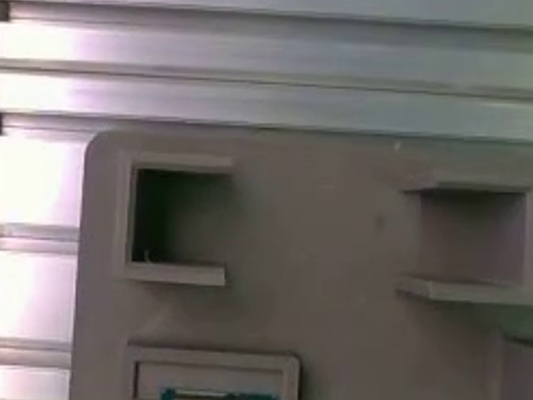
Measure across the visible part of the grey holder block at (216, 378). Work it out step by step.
Actual size ≈ 5.7 cm
Endpoints: (126, 372), (299, 384)
Apparent size = sqrt((299 - 126)^2 + (384 - 372)^2) = 173 px
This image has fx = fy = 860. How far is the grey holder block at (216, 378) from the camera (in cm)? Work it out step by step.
Depth = focal length * actual size / apparent size = 860 * 5.7 / 173 = 28.3 cm
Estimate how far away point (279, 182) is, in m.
0.294
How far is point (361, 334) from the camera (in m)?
0.290
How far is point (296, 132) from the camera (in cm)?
30.1
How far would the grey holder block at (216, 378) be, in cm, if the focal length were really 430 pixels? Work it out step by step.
Depth = focal length * actual size / apparent size = 430 * 5.7 / 173 = 14.2 cm
